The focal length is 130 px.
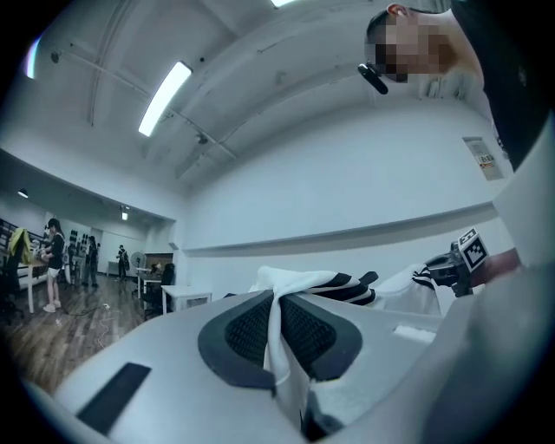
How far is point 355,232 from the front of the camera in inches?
42.55

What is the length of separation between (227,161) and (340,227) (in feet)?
7.647

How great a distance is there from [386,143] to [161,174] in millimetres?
4056

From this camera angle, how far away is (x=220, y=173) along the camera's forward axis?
2359 millimetres

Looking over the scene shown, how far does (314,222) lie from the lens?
1187 millimetres

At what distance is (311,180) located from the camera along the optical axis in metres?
1.305

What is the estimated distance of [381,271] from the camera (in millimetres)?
880

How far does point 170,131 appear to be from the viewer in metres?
1.675

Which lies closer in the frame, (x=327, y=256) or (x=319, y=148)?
(x=327, y=256)

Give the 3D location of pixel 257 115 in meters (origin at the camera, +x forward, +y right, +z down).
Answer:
(1.437, -0.267, -1.402)

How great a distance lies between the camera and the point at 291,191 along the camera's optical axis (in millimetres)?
1401

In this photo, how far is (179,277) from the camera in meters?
2.343

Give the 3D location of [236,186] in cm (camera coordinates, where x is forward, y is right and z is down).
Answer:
(195.6, -64.1, -56.6)

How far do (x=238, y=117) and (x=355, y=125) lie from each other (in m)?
1.702

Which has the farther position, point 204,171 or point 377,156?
point 204,171

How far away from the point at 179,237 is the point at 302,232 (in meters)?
2.830

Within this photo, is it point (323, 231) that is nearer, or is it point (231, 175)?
point (323, 231)

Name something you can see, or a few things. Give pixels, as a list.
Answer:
- cloth (277, 329)
